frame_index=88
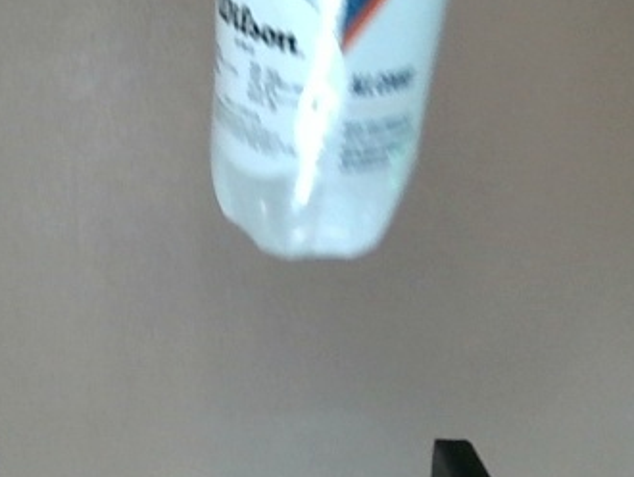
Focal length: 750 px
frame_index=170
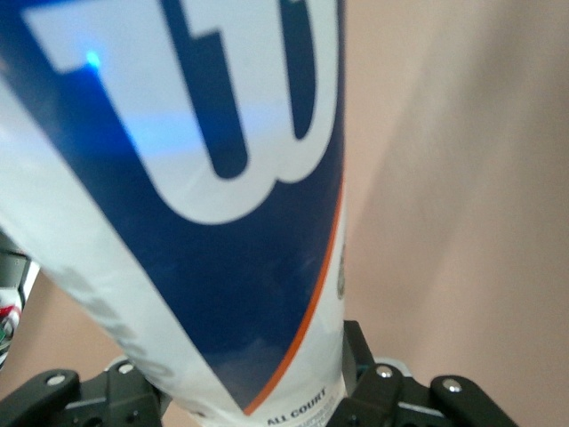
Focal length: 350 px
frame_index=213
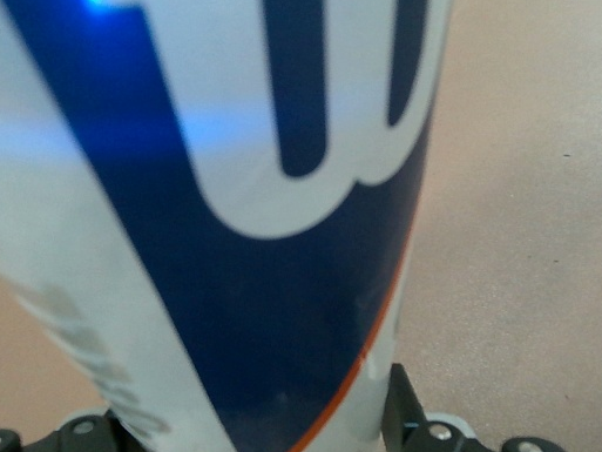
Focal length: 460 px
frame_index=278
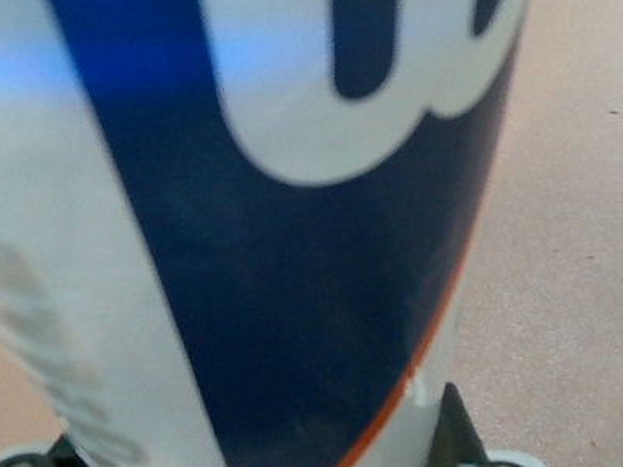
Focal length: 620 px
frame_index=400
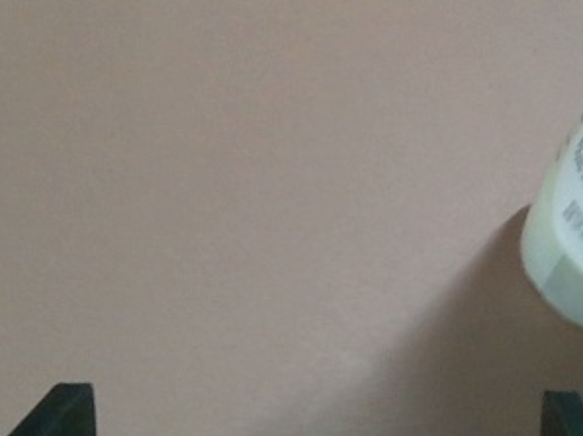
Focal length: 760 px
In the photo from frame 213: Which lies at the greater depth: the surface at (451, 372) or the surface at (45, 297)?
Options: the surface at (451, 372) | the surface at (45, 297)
the surface at (451, 372)
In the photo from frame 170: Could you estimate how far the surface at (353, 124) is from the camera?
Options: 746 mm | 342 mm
342 mm
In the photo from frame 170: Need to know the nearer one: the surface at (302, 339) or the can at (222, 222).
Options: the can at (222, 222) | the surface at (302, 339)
the can at (222, 222)
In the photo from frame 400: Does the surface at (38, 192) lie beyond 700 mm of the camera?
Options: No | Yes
No
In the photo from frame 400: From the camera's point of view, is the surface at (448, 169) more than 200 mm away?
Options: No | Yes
Yes
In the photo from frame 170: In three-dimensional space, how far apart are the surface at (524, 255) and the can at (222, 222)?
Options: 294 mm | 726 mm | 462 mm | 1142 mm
294 mm
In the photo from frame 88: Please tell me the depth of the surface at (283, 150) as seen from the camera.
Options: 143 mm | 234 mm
234 mm
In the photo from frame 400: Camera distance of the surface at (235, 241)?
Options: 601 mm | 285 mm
285 mm
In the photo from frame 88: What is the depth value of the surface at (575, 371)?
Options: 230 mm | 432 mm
432 mm
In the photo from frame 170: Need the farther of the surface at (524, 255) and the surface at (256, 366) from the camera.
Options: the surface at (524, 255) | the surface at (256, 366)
the surface at (524, 255)
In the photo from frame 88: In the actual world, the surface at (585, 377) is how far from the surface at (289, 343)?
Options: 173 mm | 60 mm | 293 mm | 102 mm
173 mm
